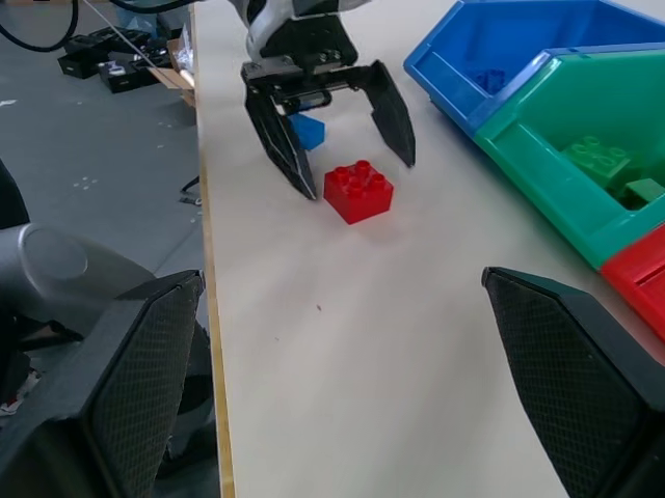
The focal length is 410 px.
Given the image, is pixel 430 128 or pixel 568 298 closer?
pixel 568 298

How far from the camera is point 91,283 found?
14.88 inches

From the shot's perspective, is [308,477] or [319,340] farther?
[319,340]

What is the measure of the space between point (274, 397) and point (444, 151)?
22.2cm

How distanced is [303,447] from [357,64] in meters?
0.371

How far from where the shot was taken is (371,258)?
239 millimetres

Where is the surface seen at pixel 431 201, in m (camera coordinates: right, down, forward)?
(0.070, -0.031, 0.272)

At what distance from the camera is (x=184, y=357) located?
0.088m

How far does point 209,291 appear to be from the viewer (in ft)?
0.706

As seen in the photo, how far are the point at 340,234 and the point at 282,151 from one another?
0.200 ft

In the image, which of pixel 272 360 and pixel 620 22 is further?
pixel 620 22

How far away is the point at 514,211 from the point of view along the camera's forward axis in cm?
26.5

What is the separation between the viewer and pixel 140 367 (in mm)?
68

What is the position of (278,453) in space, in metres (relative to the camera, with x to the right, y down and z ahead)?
(-0.019, 0.082, 0.161)

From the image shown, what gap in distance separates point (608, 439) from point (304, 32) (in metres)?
0.249

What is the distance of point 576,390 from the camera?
2.71 inches

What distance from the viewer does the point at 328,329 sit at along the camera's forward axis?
0.204 m
